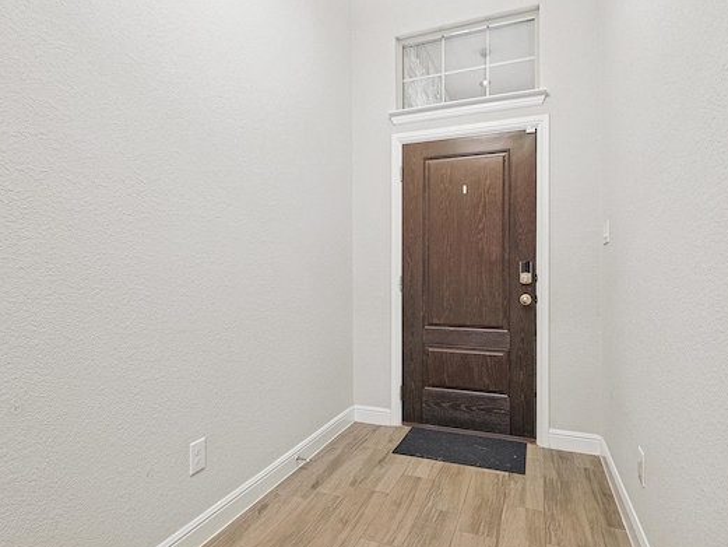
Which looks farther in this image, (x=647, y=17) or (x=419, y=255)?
(x=419, y=255)

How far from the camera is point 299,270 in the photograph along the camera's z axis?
2325 millimetres

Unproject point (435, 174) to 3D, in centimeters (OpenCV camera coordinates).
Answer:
(48, -67, 282)

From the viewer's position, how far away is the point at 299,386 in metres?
2.31

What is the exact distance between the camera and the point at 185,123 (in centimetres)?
158

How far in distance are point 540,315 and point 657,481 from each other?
4.47 feet

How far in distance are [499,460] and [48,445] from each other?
2.08 m

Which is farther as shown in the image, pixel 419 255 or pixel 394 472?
pixel 419 255

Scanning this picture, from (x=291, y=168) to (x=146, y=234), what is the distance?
1.00 meters

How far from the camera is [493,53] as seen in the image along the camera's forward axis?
2.78 meters

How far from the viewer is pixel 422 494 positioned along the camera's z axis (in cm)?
199

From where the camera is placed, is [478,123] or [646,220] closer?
[646,220]

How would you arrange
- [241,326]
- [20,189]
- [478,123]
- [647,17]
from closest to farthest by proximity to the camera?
[20,189], [647,17], [241,326], [478,123]

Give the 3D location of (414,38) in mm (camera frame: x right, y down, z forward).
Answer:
(357, -1662, 2953)

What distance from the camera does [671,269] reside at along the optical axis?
1.15 meters

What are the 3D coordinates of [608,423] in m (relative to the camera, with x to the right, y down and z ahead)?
(1.29, 0.79, 2.20)

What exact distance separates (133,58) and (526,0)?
238 cm

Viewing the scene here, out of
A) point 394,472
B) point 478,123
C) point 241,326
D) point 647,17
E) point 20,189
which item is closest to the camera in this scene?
point 20,189

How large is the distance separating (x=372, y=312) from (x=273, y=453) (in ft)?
3.97

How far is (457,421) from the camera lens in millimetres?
2768

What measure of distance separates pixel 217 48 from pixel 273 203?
0.70m

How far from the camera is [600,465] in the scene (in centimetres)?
229

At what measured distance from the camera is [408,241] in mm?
2892
